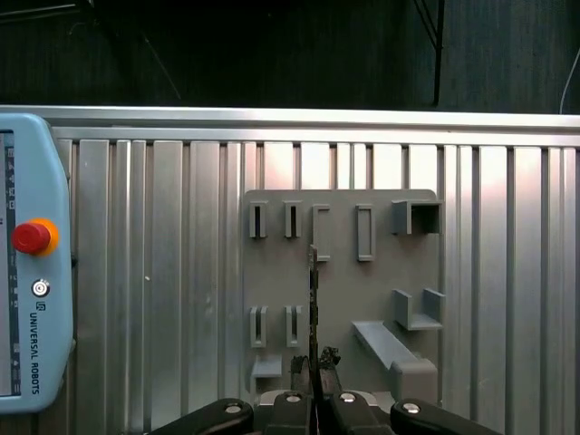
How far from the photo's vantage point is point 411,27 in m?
1.224

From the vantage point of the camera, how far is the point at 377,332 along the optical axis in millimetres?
351

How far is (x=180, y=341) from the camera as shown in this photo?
1.255 ft

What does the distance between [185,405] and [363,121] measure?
0.361 meters

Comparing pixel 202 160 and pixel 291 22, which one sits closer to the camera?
pixel 202 160

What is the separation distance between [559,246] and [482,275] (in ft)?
0.313

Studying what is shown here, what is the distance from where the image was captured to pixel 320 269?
380 mm

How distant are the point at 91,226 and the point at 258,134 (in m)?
0.202

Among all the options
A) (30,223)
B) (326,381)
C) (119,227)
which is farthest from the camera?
(119,227)

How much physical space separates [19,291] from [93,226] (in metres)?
0.090

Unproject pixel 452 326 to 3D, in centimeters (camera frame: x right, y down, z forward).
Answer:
(17.9, 11.4, 38.9)

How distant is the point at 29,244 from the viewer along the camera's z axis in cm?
32.6

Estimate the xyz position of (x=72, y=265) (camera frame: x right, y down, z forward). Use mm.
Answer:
(-223, 45, 369)

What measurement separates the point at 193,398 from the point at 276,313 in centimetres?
12.9

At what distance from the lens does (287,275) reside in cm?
38.0

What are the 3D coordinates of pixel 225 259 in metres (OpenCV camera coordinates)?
(-0.068, 0.040, 0.383)

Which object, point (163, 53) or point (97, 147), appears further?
point (163, 53)

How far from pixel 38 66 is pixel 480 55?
150.1 centimetres

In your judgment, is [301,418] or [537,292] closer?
[301,418]

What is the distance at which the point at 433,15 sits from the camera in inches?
44.48

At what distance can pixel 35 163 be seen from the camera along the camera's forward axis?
34.5cm

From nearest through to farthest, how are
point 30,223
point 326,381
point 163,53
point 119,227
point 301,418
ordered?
point 301,418 < point 326,381 < point 30,223 < point 119,227 < point 163,53

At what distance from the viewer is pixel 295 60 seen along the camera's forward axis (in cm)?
120.9
